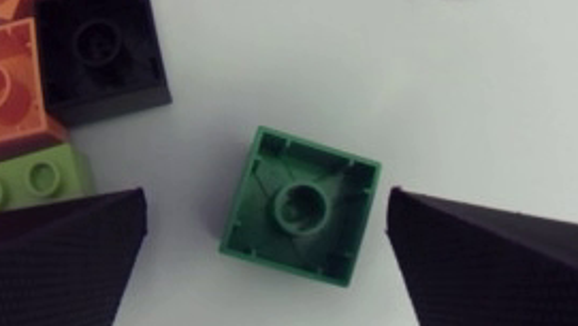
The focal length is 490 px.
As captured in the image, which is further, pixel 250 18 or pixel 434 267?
pixel 250 18

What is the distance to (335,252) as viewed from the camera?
0.120 metres

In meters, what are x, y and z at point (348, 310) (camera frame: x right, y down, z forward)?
(0.017, 0.043, 0.135)

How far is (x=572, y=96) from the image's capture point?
156 mm

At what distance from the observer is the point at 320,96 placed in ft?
0.467

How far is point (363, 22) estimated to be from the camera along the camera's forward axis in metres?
0.148

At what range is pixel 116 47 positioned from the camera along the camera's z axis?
11.2 cm

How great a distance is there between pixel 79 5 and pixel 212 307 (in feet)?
0.292

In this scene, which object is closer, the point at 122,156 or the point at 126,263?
the point at 126,263

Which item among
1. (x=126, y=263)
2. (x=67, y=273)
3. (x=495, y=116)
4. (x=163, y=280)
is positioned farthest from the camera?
(x=495, y=116)

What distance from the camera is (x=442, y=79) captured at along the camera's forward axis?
14.9 cm

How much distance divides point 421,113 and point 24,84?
115 millimetres

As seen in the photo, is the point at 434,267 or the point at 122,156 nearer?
the point at 434,267

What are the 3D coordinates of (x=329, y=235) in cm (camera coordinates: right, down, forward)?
(1.0, 1.9, 12.3)

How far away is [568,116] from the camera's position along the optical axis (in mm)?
155

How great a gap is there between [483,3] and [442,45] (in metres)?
0.026

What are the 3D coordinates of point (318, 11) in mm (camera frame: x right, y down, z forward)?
(10, -47, 146)

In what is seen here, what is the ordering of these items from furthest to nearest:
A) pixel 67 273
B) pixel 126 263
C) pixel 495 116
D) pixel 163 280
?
pixel 495 116, pixel 163 280, pixel 126 263, pixel 67 273

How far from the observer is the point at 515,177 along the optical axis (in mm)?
148

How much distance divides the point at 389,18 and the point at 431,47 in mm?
17

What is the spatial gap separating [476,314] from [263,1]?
11.0cm

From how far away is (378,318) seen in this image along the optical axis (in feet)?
0.444

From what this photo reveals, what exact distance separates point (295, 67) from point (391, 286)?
71 mm
